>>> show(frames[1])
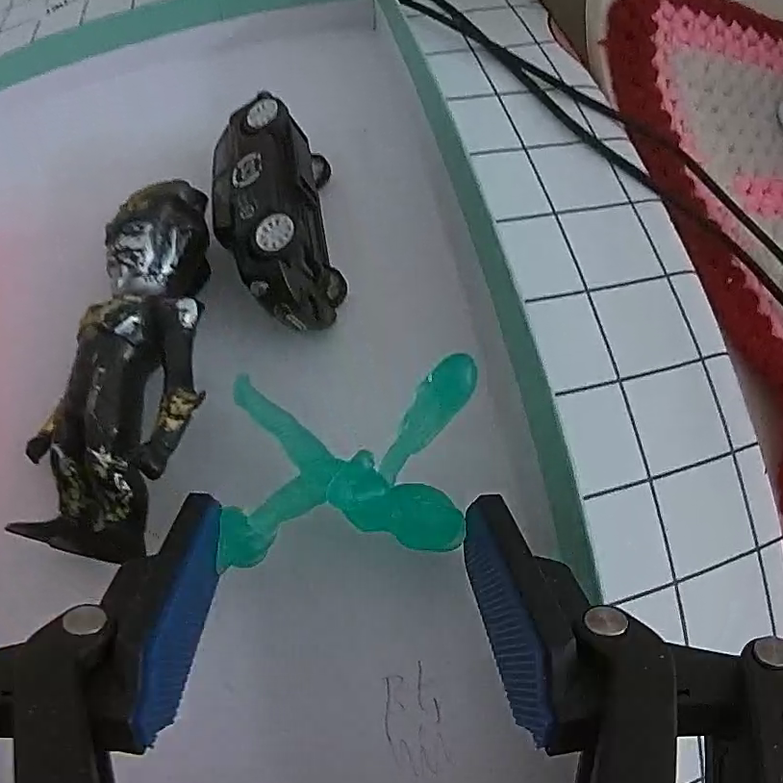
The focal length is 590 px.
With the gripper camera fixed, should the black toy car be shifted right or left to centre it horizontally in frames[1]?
right

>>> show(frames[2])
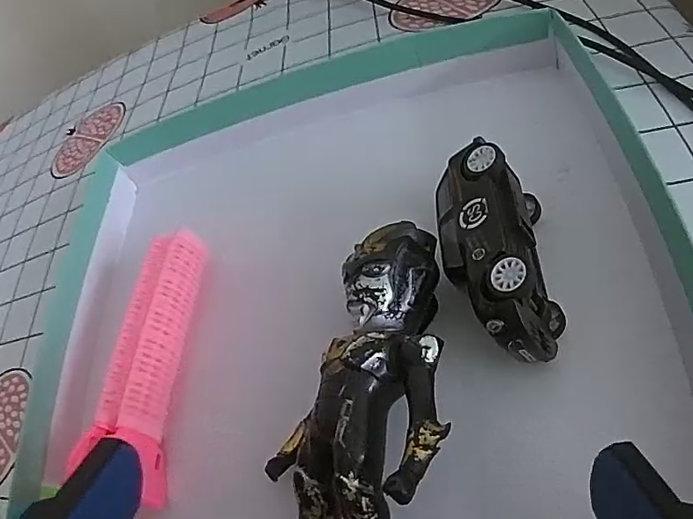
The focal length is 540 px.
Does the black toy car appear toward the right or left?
right

